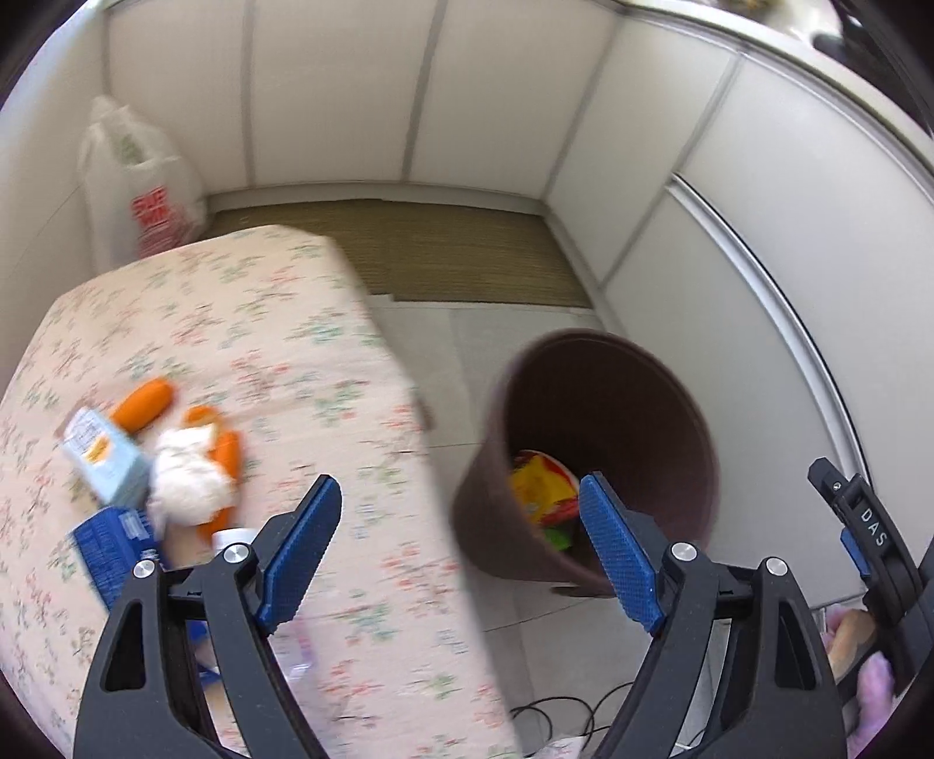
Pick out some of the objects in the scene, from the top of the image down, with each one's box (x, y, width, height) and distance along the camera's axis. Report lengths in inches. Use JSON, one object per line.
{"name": "brown floor mat", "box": [204, 200, 386, 107], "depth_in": 31.5}
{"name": "brown trash bin", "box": [452, 329, 266, 267], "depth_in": 16.8}
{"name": "crumpled white tissue", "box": [147, 425, 88, 113], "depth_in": 7.0}
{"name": "orange carrot", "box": [196, 430, 45, 112], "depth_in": 8.7}

